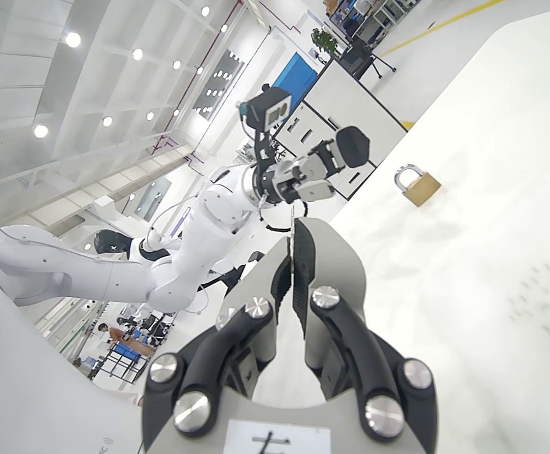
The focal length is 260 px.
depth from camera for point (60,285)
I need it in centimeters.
Approximately 46.3 centimeters.
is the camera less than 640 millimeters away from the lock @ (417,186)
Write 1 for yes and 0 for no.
1
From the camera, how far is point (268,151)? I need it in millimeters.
Its depth is about 380 millimeters.
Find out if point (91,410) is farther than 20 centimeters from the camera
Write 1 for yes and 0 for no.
1
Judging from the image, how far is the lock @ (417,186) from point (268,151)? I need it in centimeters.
About 21.3 centimeters.
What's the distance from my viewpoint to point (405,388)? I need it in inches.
Estimated at 2.4 inches.
